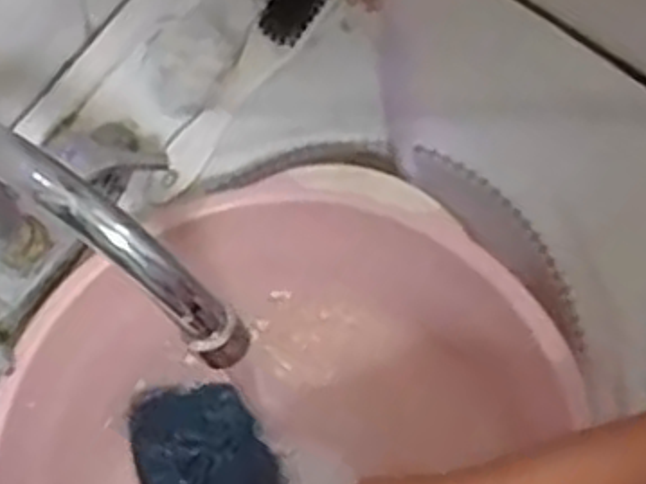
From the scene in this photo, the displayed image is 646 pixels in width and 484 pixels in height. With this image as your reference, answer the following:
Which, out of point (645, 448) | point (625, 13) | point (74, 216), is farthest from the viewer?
point (625, 13)

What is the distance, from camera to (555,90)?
2.361 feet

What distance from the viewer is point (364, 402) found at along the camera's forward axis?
713 millimetres

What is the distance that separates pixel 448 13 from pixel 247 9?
12.8 centimetres

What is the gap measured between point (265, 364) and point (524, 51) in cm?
25.5

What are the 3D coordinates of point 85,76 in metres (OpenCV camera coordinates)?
(-0.146, -0.102, 0.682)

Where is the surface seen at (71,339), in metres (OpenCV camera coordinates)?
(-0.159, 0.062, 0.703)

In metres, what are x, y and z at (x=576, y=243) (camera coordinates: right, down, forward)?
(0.150, 0.001, 0.695)

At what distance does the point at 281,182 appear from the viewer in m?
0.621

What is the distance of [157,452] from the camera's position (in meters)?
0.695

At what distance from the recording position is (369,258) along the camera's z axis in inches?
25.86

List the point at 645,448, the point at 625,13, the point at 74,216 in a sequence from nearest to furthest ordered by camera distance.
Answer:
the point at 74,216
the point at 645,448
the point at 625,13

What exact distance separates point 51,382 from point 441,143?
0.284 meters

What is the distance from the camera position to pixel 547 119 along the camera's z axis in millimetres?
713

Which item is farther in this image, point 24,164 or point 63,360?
point 63,360

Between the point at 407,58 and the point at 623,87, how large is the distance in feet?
0.438

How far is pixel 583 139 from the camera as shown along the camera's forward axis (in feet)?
2.336

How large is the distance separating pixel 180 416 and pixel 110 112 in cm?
19.2

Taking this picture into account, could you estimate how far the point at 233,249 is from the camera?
0.696 metres

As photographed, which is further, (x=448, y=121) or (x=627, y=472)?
(x=448, y=121)

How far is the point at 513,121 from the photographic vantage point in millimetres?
711

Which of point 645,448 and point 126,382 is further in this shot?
point 126,382

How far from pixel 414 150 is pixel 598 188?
0.368 feet
